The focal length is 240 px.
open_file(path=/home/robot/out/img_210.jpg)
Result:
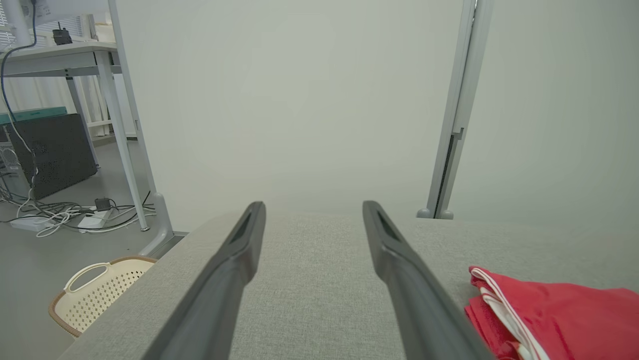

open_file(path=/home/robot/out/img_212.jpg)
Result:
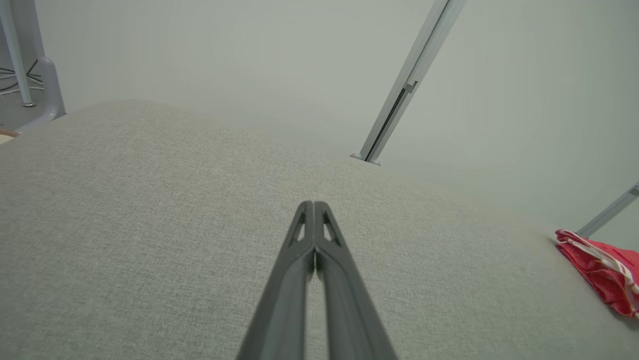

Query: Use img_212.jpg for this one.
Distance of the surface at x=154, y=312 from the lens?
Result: Roughly 6.4 inches
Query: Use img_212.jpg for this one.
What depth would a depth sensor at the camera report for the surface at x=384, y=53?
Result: Roughly 25.8 inches
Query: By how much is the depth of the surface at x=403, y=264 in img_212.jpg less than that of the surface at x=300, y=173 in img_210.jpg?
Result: 21.3 inches
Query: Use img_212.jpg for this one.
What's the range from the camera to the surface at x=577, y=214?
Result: Roughly 37.8 inches
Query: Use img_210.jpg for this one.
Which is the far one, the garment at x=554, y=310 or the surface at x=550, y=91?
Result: The surface at x=550, y=91
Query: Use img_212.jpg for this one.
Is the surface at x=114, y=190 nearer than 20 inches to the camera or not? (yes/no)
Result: Yes
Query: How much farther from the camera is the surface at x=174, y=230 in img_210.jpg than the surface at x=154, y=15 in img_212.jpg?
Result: 14.9 inches
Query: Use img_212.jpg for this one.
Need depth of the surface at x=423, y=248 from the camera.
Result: Roughly 12.1 inches
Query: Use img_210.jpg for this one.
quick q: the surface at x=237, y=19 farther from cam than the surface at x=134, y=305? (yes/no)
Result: Yes
